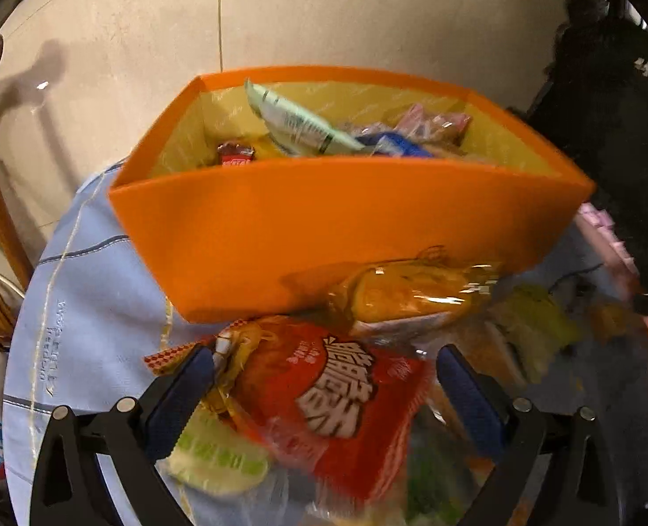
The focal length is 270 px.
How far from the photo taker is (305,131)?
0.585 feet

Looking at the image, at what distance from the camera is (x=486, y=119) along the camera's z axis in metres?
0.255

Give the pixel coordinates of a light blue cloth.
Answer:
(89, 317)

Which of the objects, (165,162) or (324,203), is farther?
(165,162)

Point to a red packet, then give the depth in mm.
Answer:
[342, 400], 95 mm

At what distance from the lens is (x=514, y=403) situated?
0.060 metres

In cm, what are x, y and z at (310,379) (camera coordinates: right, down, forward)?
(-0.5, 4.6, 10.1)

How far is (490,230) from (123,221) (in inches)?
7.79

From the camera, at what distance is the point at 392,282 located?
13.6cm

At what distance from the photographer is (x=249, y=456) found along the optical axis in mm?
94

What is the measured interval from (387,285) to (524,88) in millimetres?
484

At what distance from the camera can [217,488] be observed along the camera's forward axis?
0.281 feet

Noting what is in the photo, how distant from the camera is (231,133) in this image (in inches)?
10.30

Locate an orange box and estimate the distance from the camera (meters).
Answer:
[342, 228], 0.122 meters

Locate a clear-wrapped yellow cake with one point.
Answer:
(412, 294)

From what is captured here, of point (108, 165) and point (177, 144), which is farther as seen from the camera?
point (108, 165)

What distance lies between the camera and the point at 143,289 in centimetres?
18.3

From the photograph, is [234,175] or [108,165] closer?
[234,175]

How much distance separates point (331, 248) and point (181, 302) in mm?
94

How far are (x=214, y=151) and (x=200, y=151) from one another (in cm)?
3.9

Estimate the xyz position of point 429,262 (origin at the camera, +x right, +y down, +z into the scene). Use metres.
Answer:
(0.060, -0.001, 0.147)
